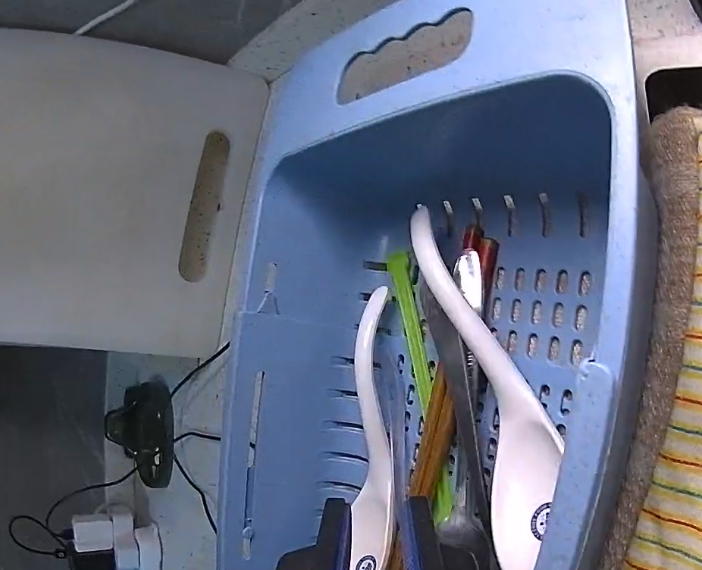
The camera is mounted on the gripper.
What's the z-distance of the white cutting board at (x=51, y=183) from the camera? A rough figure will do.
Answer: 33 cm.
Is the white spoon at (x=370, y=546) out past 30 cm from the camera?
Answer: No.
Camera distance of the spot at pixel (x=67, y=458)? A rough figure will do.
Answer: 55 cm.
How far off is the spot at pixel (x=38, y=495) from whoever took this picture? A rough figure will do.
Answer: 51 cm.
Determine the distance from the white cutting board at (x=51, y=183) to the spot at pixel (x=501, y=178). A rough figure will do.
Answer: 35 cm.
